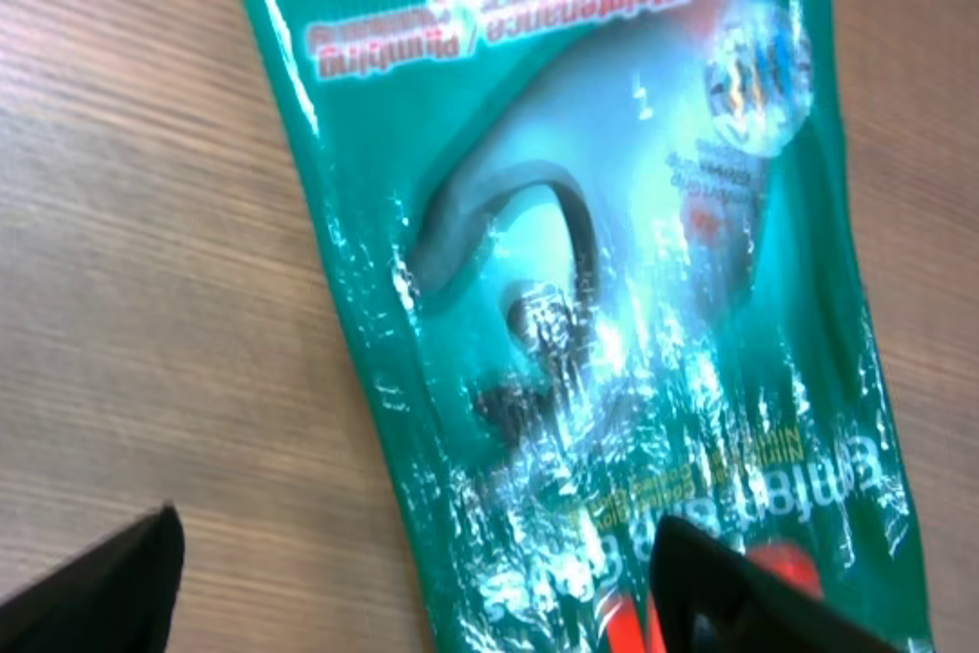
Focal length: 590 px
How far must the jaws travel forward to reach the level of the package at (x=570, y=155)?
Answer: ~0.073 m.
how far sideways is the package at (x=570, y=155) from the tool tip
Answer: Right 0.036 m.
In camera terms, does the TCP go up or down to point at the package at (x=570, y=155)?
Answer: Up.
